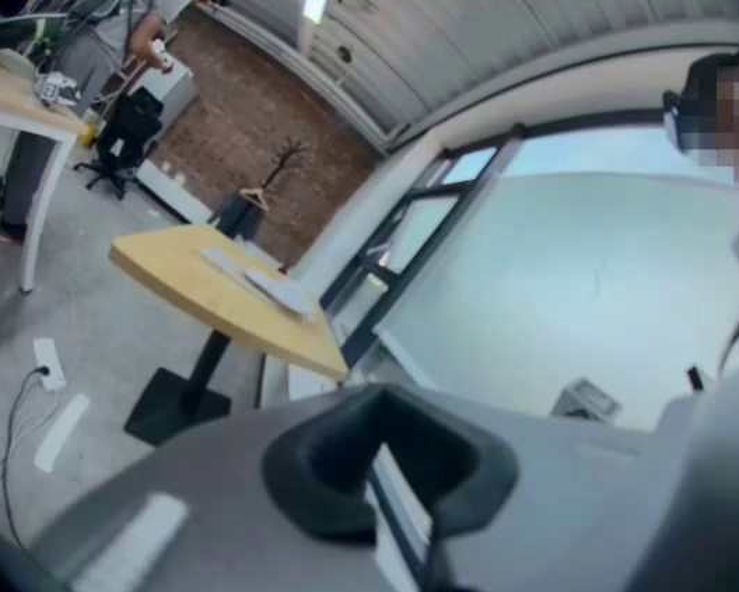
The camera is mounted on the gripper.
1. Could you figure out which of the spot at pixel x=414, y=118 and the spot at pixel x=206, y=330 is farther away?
spot at pixel x=414, y=118
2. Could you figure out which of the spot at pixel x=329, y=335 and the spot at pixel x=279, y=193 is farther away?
spot at pixel x=279, y=193
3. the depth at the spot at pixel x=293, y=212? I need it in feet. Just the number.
8.8
